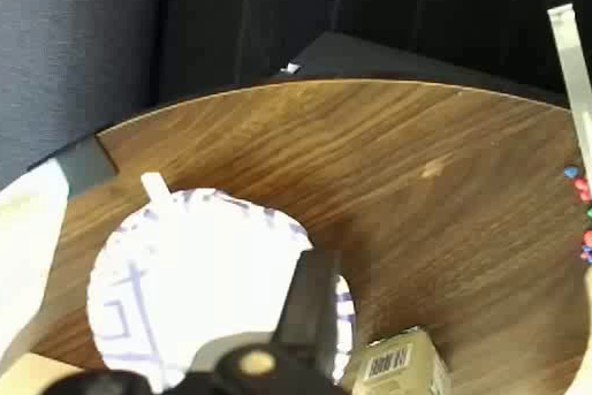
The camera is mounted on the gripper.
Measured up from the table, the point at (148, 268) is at 2.0 cm.
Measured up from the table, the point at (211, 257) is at 1.9 cm.
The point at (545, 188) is 0.0 cm above the table.
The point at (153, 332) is 2.0 cm above the table.
